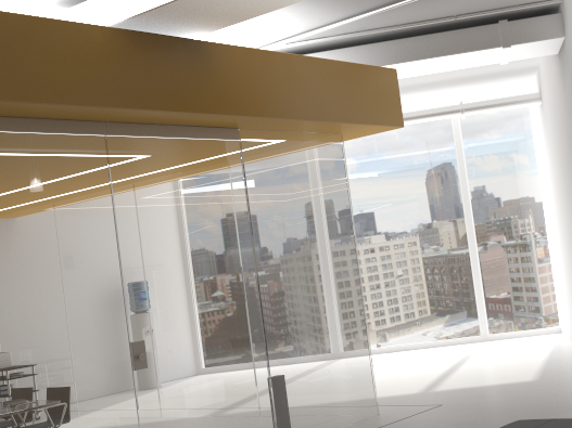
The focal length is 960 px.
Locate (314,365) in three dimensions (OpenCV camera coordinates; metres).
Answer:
(0.30, 1.62, 10.26)

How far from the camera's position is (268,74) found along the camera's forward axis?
959 cm

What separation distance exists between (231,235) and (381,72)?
2895mm

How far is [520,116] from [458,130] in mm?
1191

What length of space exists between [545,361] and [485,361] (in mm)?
1211

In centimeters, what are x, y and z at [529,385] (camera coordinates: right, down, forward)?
(300, 212, 1174)

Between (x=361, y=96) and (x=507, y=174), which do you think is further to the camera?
(x=507, y=174)

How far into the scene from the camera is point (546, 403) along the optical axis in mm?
10233

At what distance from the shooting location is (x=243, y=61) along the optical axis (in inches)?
368

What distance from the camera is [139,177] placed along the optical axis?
29.0ft

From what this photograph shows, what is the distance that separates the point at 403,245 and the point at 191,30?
34.0 ft

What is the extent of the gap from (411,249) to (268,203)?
876 centimetres

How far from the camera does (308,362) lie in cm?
1020

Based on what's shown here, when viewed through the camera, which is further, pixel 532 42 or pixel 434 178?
pixel 434 178

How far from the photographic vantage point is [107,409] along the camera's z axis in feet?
26.9

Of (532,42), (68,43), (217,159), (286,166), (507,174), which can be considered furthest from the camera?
(507,174)

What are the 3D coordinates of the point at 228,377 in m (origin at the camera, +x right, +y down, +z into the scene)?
(-0.55, 1.58, 9.31)

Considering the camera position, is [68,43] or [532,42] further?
[532,42]

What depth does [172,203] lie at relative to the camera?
29.8ft

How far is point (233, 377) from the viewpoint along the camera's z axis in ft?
30.7

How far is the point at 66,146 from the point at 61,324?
1.51m

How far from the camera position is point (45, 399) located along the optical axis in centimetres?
776

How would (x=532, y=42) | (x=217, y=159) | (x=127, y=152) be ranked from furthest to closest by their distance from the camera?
1. (x=532, y=42)
2. (x=217, y=159)
3. (x=127, y=152)
